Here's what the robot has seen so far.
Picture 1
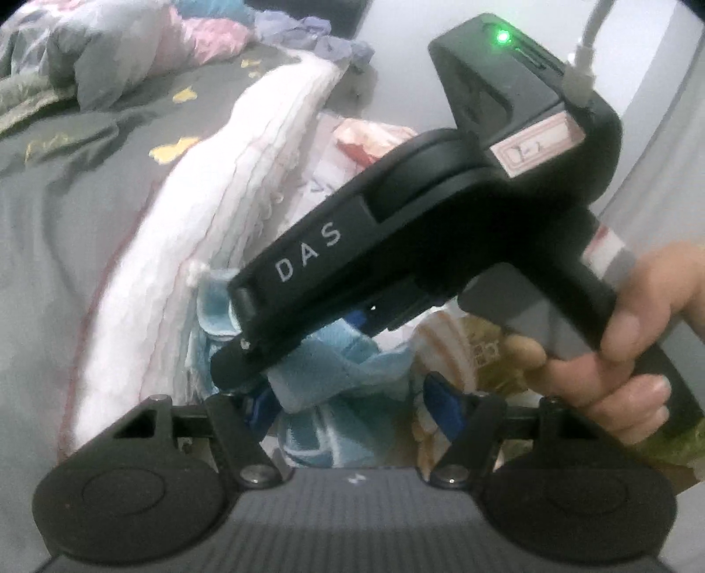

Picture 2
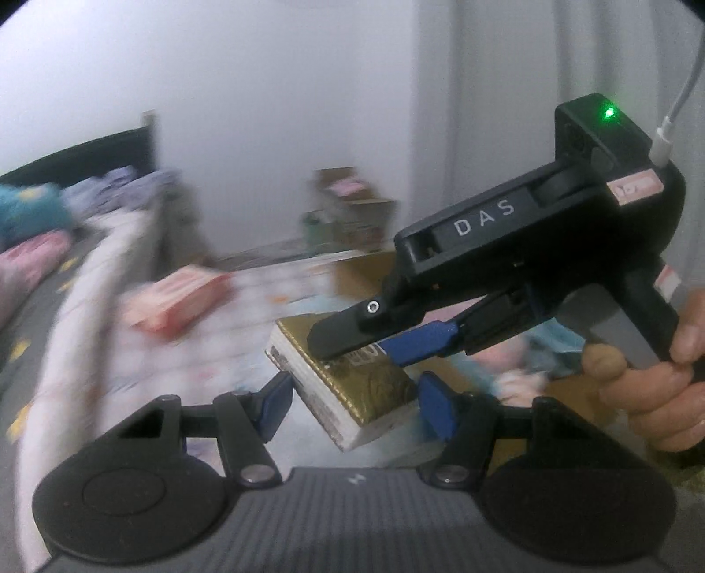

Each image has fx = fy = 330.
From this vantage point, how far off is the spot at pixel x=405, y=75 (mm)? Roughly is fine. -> 1441mm
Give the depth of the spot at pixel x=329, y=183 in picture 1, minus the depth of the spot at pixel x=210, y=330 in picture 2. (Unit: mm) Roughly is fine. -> -124mm
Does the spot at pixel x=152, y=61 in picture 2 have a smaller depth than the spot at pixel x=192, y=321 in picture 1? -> No
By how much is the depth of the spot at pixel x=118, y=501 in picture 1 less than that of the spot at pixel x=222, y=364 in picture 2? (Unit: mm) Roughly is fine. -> 402mm
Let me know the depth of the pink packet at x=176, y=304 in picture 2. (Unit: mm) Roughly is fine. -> 489mm
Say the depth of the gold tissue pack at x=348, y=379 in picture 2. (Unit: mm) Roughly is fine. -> 140mm
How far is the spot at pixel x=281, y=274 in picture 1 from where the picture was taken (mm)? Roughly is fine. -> 89mm
